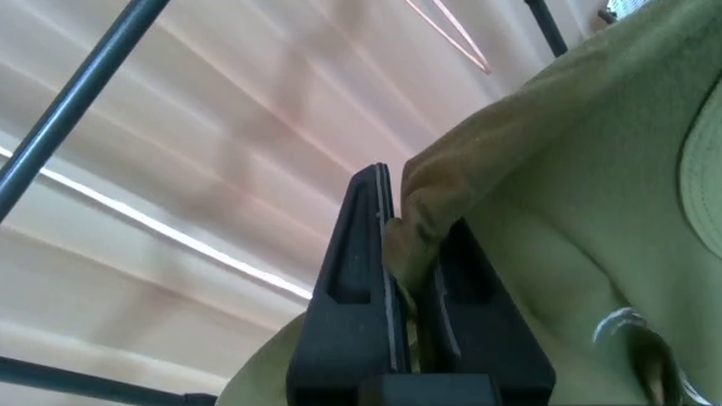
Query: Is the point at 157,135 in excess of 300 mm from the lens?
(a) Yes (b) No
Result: (a) Yes
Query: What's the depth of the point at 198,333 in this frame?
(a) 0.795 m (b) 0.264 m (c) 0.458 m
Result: (a) 0.795 m
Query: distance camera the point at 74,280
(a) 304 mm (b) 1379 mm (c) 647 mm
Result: (c) 647 mm
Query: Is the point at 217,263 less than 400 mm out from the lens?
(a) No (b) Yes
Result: (a) No
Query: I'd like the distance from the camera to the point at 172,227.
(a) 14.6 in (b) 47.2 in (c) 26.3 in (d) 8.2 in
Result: (c) 26.3 in
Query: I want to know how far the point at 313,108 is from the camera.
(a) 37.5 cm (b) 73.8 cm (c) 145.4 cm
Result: (b) 73.8 cm
